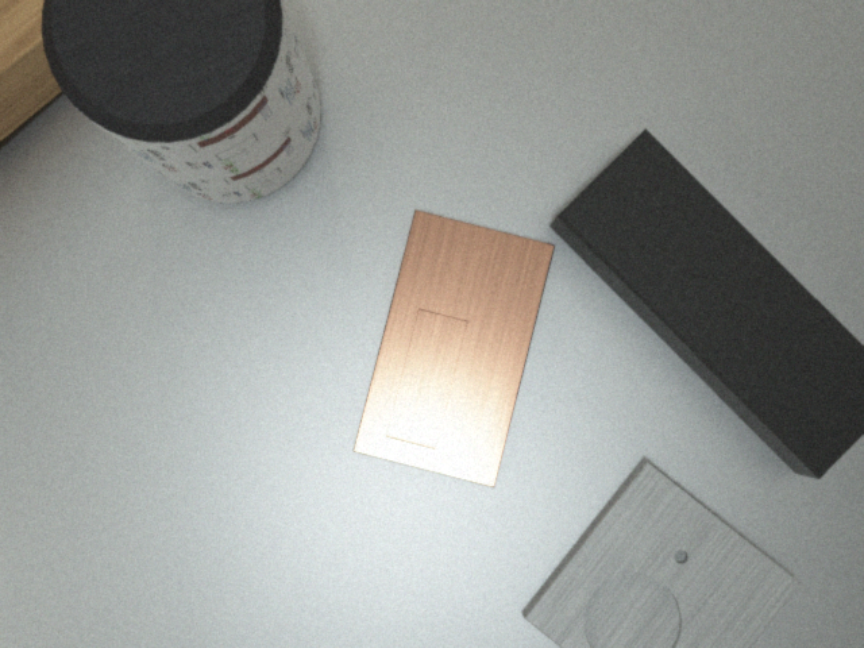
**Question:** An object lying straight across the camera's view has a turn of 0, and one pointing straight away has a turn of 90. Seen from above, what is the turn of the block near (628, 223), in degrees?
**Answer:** Approximately 45°

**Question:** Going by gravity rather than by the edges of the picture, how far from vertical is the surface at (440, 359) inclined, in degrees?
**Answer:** Approximately 90°

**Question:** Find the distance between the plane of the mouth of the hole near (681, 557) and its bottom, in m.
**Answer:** Approximately 0.004m

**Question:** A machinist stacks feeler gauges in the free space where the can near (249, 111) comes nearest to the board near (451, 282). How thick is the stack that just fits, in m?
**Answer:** Approximately 0.044m

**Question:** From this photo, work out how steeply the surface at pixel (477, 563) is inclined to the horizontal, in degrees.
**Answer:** Approximately 0°

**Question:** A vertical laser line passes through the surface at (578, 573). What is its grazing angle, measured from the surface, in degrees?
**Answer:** Approximately 90°

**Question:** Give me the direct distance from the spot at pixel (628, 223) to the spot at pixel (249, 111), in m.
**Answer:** Approximately 0.145m

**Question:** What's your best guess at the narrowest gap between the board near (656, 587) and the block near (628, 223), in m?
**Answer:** Approximately 0.030m

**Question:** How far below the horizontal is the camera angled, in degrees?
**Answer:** Approximately 87°

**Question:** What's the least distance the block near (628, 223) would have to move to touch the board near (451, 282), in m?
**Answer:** Approximately 0.006m

